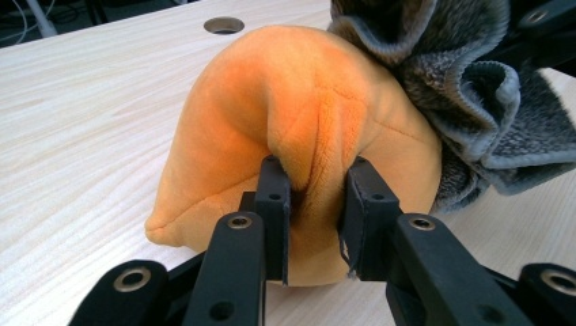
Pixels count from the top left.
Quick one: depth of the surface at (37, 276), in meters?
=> roughly 0.157 m
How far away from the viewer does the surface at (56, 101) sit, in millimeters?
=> roughly 253 mm
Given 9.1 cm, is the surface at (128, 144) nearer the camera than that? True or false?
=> false
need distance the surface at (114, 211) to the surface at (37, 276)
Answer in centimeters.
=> roughly 4.9 cm
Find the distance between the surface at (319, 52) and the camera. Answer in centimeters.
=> roughly 10.5 cm
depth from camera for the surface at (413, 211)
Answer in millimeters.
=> roughly 125 mm
